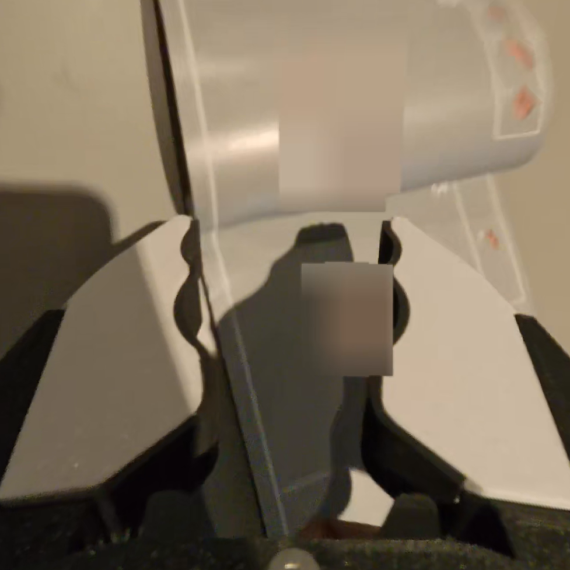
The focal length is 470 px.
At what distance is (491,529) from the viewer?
0.063 meters

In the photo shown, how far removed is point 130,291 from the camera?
9.7cm

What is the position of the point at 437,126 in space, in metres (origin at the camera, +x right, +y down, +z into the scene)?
(0.051, -0.054, 0.153)

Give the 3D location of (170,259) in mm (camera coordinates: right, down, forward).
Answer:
(-26, -6, 105)

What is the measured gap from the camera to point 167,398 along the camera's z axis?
7.5 centimetres

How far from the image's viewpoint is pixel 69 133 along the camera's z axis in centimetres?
15.6

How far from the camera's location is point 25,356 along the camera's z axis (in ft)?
0.270

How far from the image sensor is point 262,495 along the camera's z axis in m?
0.161

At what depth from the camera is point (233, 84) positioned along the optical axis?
134 mm

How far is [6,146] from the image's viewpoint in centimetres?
15.1

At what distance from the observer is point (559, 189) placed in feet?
0.674

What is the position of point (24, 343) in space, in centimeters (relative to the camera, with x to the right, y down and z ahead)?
(-4.6, 1.0, 8.5)
